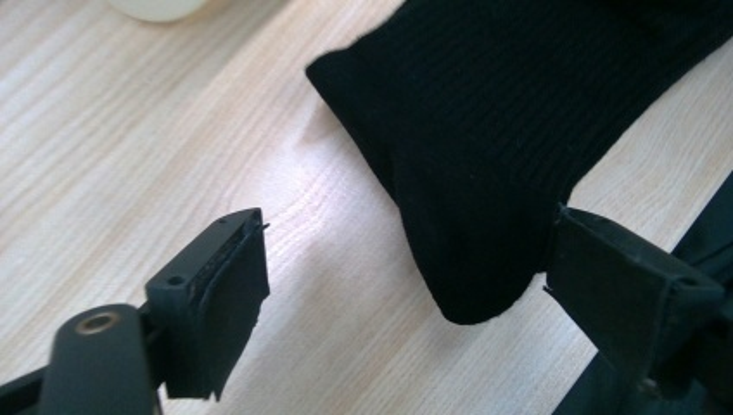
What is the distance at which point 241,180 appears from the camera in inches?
5.58

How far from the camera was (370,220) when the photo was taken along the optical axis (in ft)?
0.457

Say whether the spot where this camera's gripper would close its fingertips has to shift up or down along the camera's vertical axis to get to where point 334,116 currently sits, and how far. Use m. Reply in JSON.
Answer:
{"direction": "up", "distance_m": 0.043}

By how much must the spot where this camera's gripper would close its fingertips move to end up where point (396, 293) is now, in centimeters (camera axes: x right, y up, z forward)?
(0.1, -2.3, 2.2)

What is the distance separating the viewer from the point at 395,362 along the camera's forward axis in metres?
0.131

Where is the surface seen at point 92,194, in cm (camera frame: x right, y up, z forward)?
(-10.4, 0.5, 14.1)

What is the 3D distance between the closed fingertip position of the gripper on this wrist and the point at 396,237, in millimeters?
25

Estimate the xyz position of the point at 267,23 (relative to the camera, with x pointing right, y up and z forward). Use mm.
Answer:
(-41, 75, 153)

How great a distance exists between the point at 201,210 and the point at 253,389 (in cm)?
6.7

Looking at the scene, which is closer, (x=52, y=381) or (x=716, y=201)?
(x=52, y=381)

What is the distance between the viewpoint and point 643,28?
0.145m

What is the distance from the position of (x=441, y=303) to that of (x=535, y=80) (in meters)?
0.091

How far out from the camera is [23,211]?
14.0 cm

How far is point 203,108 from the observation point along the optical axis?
147mm

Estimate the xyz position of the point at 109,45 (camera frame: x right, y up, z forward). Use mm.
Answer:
(-104, 66, 151)

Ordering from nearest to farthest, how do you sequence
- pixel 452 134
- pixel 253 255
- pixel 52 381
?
pixel 52 381
pixel 253 255
pixel 452 134

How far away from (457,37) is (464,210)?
0.070 metres

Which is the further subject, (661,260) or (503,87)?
(503,87)

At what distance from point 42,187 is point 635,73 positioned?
23.1 cm

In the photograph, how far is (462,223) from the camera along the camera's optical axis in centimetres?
11.6

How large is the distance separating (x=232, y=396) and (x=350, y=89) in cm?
11.6

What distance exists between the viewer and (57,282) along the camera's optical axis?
136mm

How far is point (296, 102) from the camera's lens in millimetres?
147

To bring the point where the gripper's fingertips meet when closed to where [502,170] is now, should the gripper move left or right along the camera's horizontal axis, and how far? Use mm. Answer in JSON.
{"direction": "right", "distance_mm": 37}

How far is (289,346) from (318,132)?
0.080 metres

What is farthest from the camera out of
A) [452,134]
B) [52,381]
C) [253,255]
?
[452,134]

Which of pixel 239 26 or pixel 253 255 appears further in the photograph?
pixel 239 26
